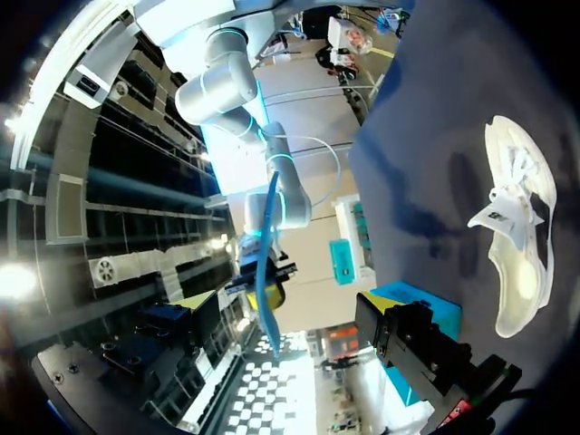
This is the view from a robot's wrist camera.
**Question:** The spot at column 212, row 270 vs the spot at column 401, row 131: is the first one nearer the camera?
**Answer:** no

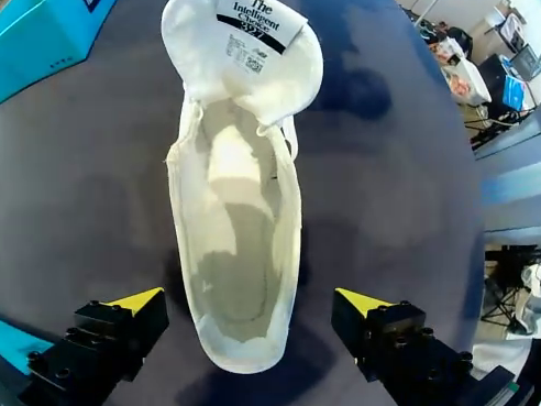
**Question:** The spot at column 145, row 70 vs the spot at column 69, row 318: is the first one nearer the camera?
**Answer:** no

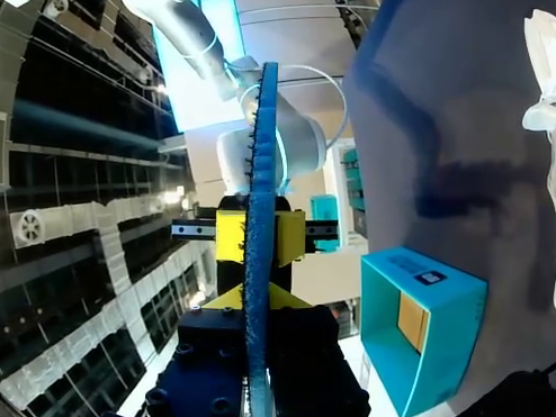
**Question:** The spot at column 92, row 85 vs the spot at column 190, row 18: is the first one nearer the camera?
**Answer:** no

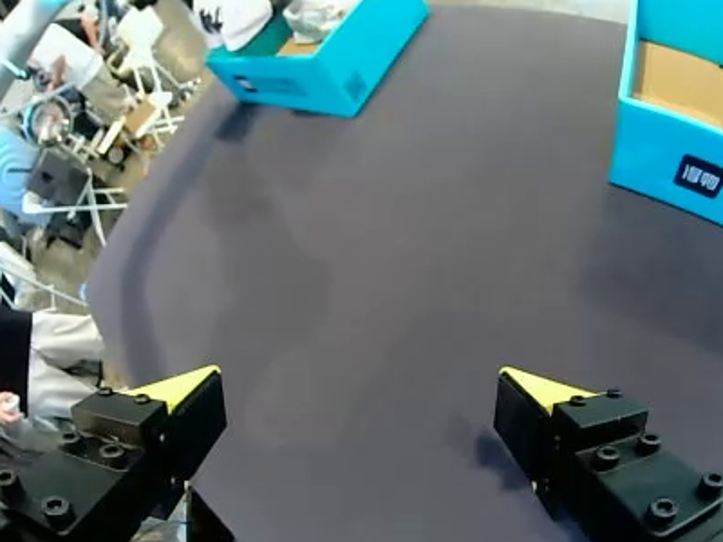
**Question:** The spot at column 297, row 295 vs the spot at column 340, row 477: is the first one nearer the camera?
**Answer:** no

